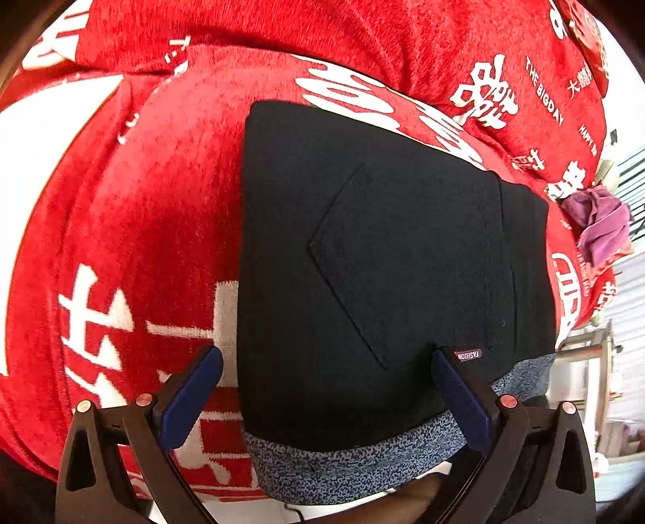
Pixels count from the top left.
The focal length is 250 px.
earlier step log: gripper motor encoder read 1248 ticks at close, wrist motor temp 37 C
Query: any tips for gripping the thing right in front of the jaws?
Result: pinch a fabric edge, lift gently
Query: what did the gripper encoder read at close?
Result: The gripper encoder read 1248 ticks at close.
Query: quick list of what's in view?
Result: folded black garment, red patterned blanket, purple cloth, gripper jaws
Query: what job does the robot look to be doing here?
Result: It looks to be folding or handling clothing on a bed.
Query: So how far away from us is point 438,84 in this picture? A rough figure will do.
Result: 0.32 metres
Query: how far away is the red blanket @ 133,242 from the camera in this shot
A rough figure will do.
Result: 0.12 metres
